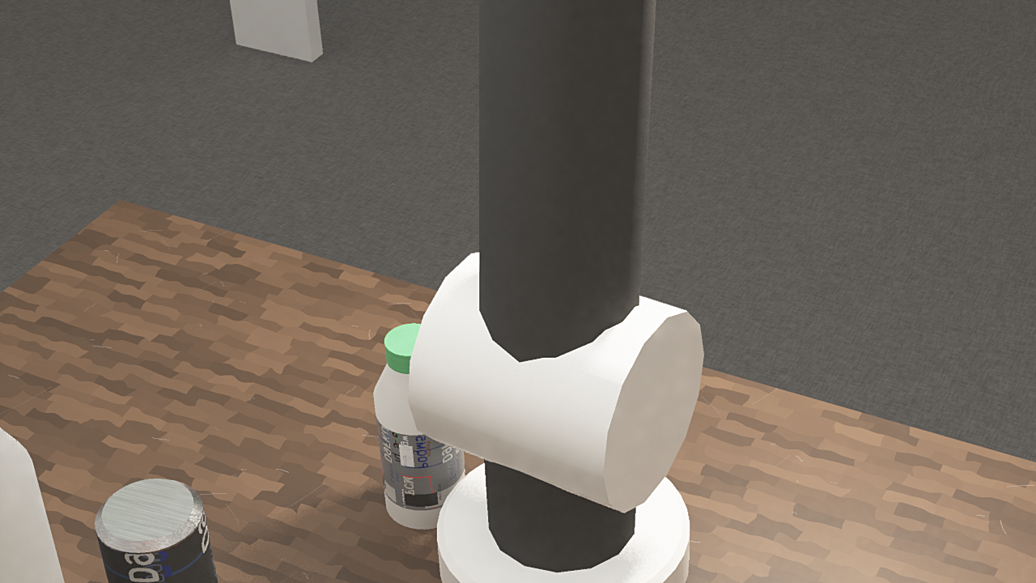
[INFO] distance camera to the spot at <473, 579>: 96 cm.
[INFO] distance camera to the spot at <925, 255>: 267 cm.
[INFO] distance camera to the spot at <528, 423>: 89 cm.
